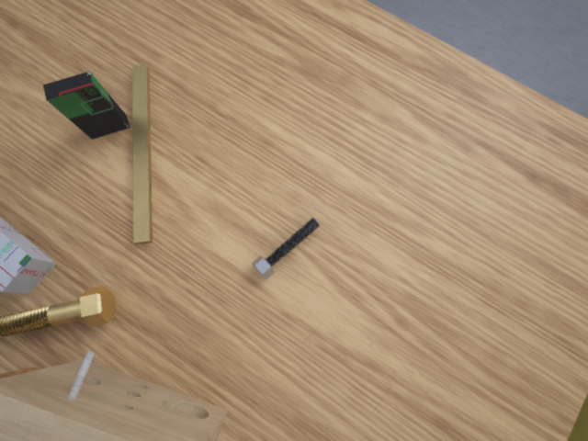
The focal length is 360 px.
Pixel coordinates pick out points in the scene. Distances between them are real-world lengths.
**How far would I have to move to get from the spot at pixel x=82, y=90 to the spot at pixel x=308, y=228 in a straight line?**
roughly 19.6 cm

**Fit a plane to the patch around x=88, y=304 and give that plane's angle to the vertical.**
roughly 90 deg

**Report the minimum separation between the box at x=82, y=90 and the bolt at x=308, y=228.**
roughly 16.5 cm

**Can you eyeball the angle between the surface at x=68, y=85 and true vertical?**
roughly 90 deg

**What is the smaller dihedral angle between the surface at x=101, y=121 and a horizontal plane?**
roughly 90 deg

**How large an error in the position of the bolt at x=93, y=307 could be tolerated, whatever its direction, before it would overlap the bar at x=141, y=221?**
roughly 3.8 cm

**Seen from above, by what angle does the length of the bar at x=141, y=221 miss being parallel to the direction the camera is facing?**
roughly 7 deg

